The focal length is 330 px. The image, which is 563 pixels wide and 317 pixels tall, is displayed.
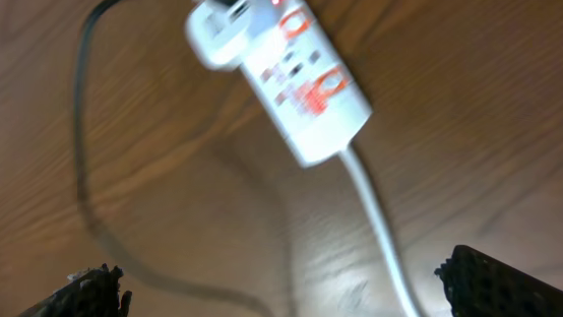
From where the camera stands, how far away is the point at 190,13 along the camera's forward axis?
12.16 inches

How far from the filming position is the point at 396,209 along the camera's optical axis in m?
0.283

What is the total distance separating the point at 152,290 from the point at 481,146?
36.5cm

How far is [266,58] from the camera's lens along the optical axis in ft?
0.883

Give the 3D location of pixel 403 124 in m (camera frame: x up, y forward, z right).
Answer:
(0.028, 0.272, 0.099)

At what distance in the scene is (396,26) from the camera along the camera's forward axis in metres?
0.264

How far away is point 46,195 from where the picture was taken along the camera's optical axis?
403 millimetres

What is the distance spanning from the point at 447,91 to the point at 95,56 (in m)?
0.346

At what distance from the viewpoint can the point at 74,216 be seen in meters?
0.395

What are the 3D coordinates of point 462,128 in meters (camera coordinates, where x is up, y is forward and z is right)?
(0.023, 0.260, 0.141)

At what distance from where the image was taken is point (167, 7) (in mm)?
315

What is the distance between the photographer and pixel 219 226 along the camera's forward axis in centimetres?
33.6

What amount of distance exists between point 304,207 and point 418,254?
10.5 cm

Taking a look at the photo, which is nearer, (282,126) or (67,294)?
(67,294)

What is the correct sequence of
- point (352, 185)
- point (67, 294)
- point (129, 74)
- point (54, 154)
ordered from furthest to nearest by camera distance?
point (54, 154), point (129, 74), point (352, 185), point (67, 294)

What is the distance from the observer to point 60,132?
379 millimetres

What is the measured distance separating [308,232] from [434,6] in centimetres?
21.3

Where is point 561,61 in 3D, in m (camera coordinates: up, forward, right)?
(0.068, 0.237, 0.196)

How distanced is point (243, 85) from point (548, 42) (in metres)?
0.233

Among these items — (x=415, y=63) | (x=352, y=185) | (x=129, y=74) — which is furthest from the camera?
(x=129, y=74)

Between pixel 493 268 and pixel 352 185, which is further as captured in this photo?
pixel 352 185

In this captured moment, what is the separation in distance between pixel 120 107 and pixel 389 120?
0.897 ft
